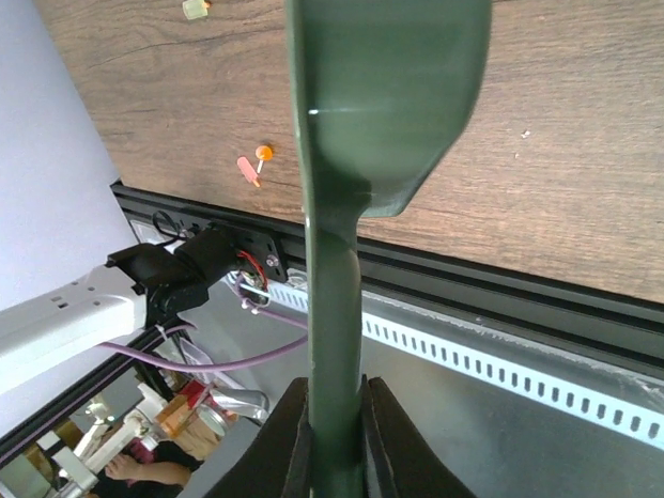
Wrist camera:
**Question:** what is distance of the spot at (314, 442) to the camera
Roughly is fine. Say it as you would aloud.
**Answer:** seven centimetres

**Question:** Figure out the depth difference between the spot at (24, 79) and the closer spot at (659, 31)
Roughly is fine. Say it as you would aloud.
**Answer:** thirty-nine centimetres

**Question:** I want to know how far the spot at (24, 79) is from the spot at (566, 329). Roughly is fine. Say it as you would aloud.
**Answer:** seventy-three centimetres

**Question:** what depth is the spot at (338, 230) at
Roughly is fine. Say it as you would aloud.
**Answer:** eight centimetres

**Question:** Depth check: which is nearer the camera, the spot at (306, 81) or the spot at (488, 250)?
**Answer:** the spot at (306, 81)

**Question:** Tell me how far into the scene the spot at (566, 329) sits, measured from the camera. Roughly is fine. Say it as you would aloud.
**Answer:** thirty-one centimetres

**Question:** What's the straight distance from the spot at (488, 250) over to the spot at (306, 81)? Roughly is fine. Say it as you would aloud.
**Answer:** twenty-eight centimetres

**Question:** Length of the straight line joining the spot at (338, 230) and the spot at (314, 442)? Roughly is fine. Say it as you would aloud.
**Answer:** four centimetres

